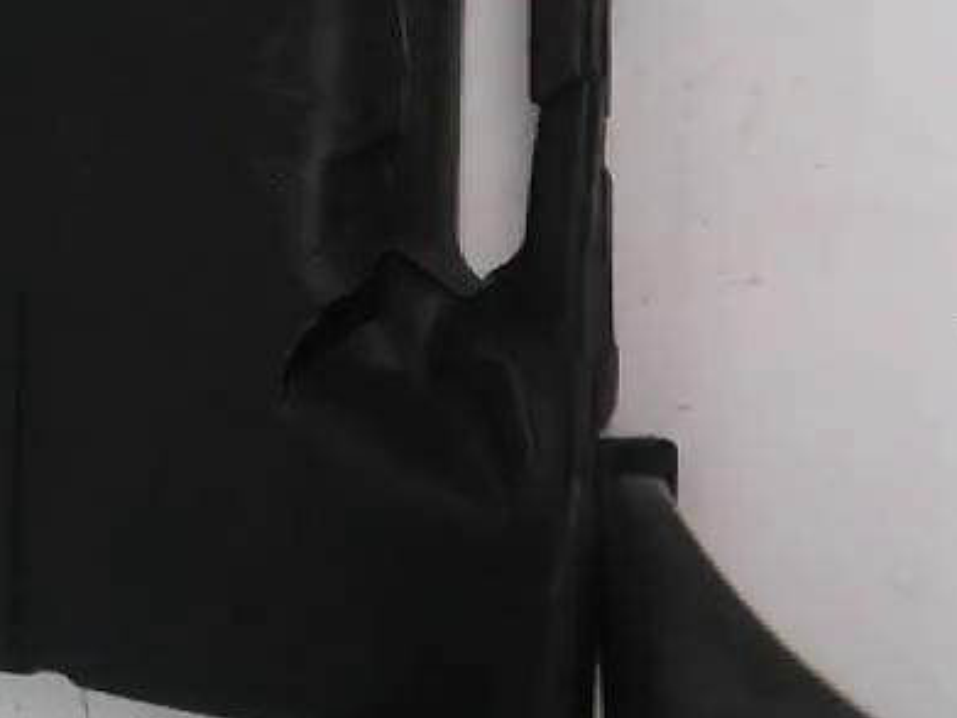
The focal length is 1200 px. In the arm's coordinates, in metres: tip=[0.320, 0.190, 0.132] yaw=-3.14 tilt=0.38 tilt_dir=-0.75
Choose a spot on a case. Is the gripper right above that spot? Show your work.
Case: pixel (116, 202)
Going straight down, the gripper lands at: (768, 380)
Offset right in the picture ≈ -0.128 m
Offset up in the picture ≈ 0.037 m
Picture right, in the arm's axes = (cos(yaw), sin(yaw)) = (cos(-3.14), sin(-3.14)) = (-1.000, -0.002)
Picture up, in the arm's axes = (-sin(yaw), cos(yaw)) = (0.002, -1.000)
Move = offset right · picture right + offset up · picture up = -0.128 · (-1.000, -0.002) + 0.037 · (0.002, -1.000) = (0.128, -0.037) m
New position = tip + move = (0.320, 0.190) + (0.128, -0.037) = (0.448, 0.153) m
Distance to move = √(0.128² + (-0.037)²) = 0.133 m
Lined up (within 0.02 m)? 0.133 ≥ 0.02, so no
